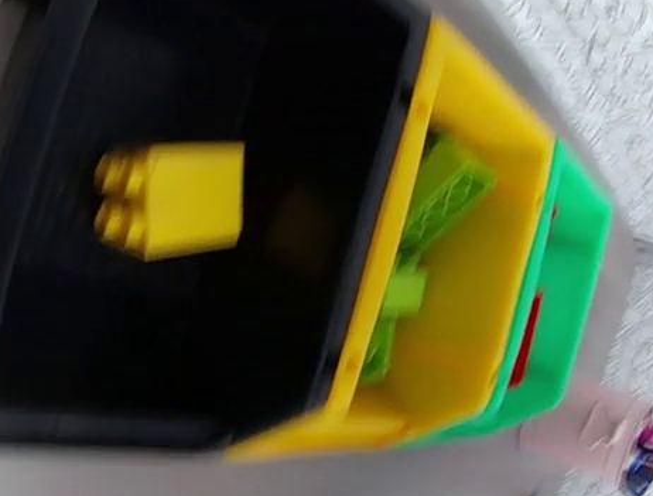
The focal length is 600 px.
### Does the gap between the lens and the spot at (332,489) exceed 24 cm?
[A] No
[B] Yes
[B]

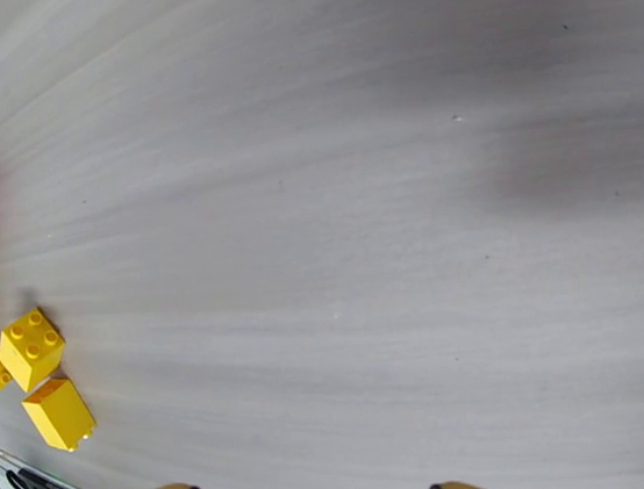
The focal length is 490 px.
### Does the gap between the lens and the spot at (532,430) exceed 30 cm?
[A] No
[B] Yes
[A]

